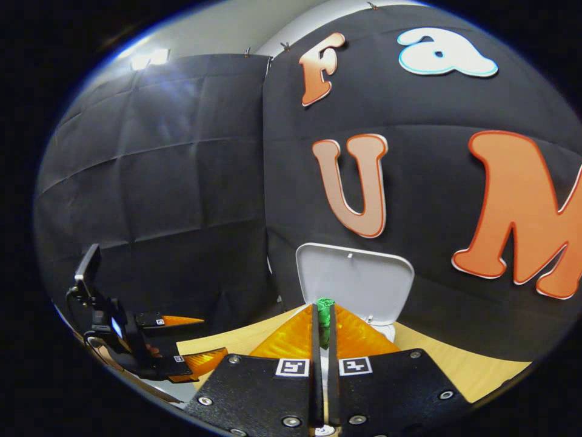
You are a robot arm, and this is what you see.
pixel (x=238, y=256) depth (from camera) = 848mm.
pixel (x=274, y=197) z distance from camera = 804mm.
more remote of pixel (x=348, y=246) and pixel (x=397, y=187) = Pixel (x=348, y=246).
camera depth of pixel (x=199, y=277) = 751mm.
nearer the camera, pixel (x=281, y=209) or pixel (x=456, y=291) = Pixel (x=456, y=291).
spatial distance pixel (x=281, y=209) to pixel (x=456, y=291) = 667mm.
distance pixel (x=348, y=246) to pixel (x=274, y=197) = 401mm.
